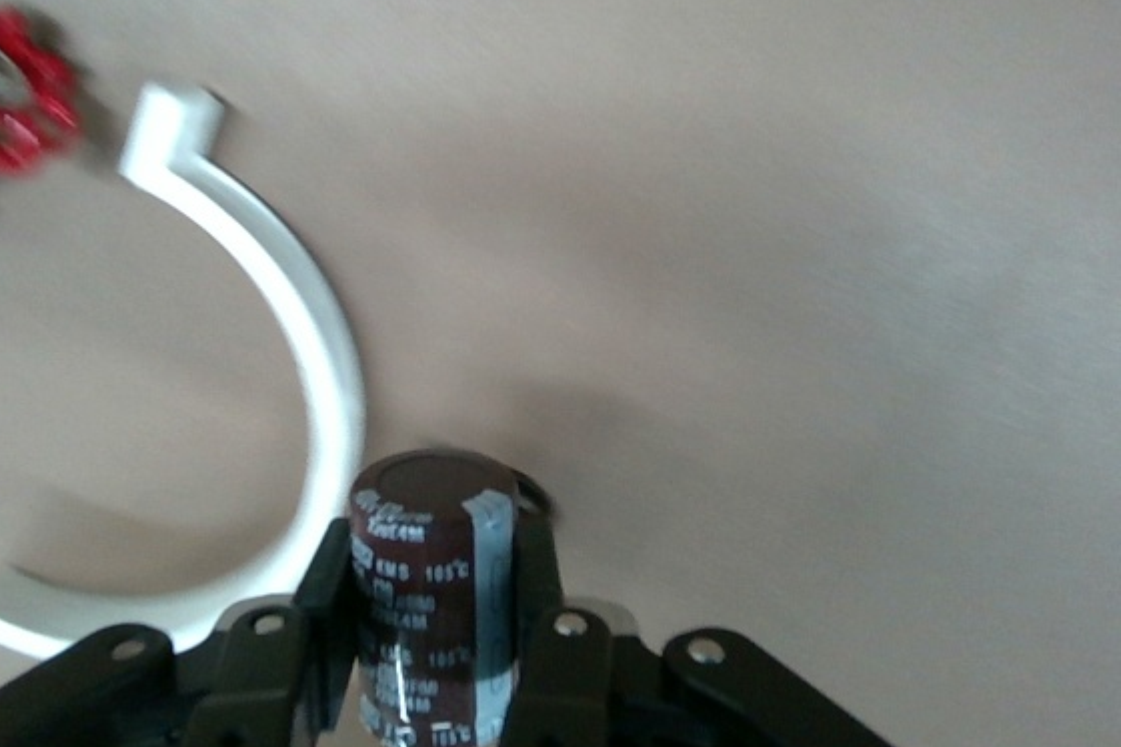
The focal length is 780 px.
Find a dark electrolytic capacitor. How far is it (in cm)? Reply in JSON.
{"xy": [433, 509], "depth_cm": 13.0}
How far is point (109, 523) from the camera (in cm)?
25.3
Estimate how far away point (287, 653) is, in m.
0.109
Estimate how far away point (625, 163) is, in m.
0.216
